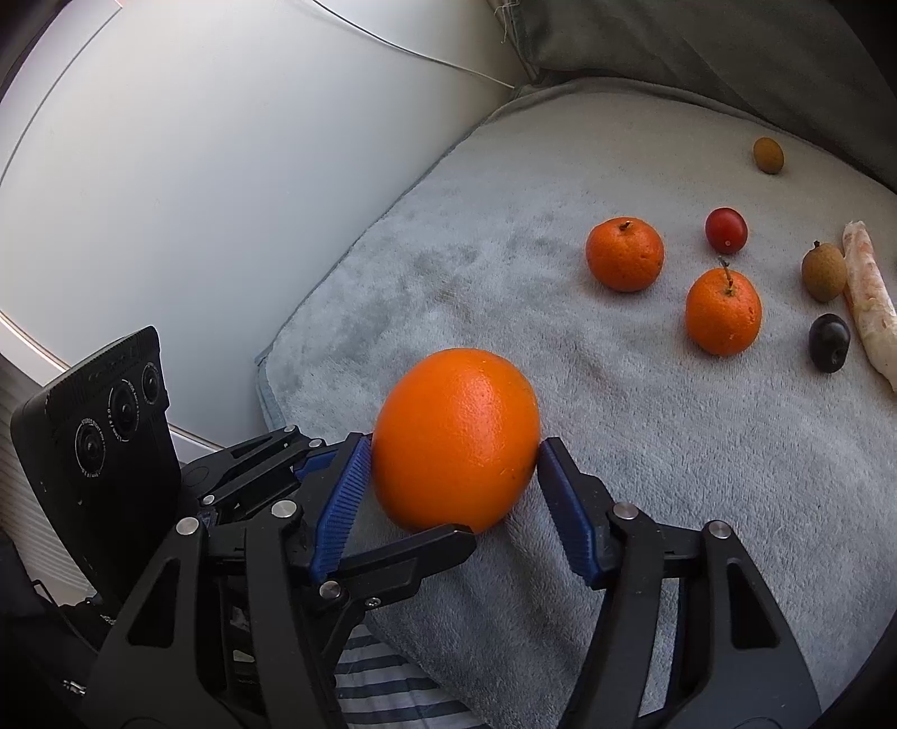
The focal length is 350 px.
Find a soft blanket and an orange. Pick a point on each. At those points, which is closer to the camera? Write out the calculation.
Soft blanket: pixel (559, 168), depth ≈ 22.5 cm
Orange: pixel (456, 439), depth ≈ 10.6 cm
Comparison: 10.6 < 22.5
Closer: orange
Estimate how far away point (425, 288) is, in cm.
22.5
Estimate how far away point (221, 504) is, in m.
0.119
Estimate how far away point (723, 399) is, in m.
0.107
